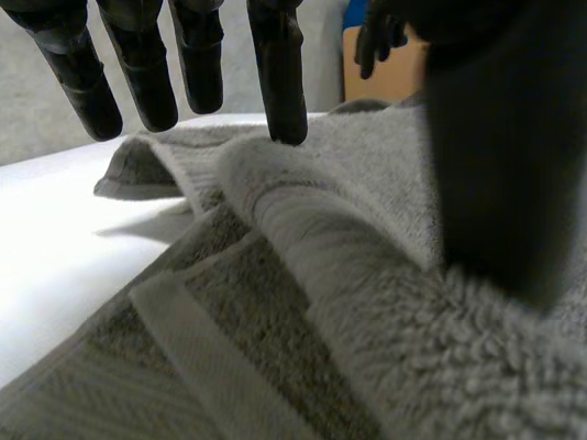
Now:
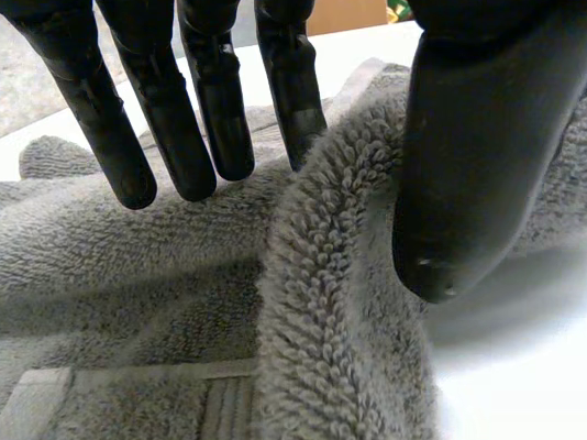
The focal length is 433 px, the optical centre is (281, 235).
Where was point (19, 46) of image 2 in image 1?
[39, 77]
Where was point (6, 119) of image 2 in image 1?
[6, 148]
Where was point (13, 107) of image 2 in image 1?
[18, 137]
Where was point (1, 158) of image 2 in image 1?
out of view
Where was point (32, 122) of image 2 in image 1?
[36, 156]
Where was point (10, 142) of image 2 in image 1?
out of view
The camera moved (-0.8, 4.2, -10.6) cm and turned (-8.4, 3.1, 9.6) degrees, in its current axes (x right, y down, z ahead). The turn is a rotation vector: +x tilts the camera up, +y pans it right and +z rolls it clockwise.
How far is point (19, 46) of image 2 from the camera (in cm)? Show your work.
Same point in image 1: (39, 77)
Lens distortion: small
Corrected for the turn = (39, 77) rotated by (8.4, -3.1, -9.6) degrees = (-40, 44)
Disparity in x = -40 - 19 = -59 px
Pixels from centre = -40 - 281 = -321 px
Depth = (focal length * move right - pixels from centre * move ahead) / disparity = (433 * (-0.8) - (-321) * (-10.6)) / (-59) = (-346.4 - 3402.6) / (-59) = -3749 / (-59) = 63.5 cm
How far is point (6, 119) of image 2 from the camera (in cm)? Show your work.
Same point in image 1: (6, 148)
Lens distortion: small
Corrected for the turn = (6, 148) rotated by (8.4, -3.1, -9.6) degrees = (-55, 129)
Disparity in x = -55 - 6 = -61 px
Pixels from centre = -55 - 281 = -336 px
Depth = (focal length * move right - pixels from centre * move ahead) / disparity = (433 * (-0.8) - (-336) * (-10.6)) / (-61) = (-346.4 - 3561.6) / (-61) = -3908 / (-61) = 64.1 cm
